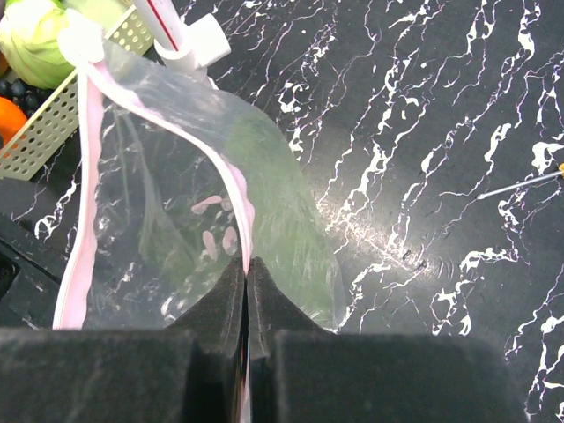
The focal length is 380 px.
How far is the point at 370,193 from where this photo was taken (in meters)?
0.471

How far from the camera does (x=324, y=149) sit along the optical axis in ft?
1.571

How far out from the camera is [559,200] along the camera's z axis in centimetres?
46.2

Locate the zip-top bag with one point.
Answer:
[167, 220]

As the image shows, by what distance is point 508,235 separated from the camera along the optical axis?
46.0cm

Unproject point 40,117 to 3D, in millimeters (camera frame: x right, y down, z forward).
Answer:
(-281, -109, 421)

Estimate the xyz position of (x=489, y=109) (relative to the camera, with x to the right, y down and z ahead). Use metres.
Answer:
(0.247, -0.122, 0.476)

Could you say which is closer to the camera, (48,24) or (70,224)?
(48,24)

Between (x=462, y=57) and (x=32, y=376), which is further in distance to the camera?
(x=462, y=57)

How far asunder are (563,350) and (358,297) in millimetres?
228

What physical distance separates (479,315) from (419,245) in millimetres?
102

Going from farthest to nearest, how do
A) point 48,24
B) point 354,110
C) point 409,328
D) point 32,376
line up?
point 354,110 > point 409,328 > point 48,24 > point 32,376

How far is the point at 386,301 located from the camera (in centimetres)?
45.7

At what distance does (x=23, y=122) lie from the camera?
418 millimetres

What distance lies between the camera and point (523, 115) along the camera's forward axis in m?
0.474

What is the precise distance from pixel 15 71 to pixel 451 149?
1.694ft

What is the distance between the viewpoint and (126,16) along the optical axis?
0.422 meters

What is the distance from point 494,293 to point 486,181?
129mm
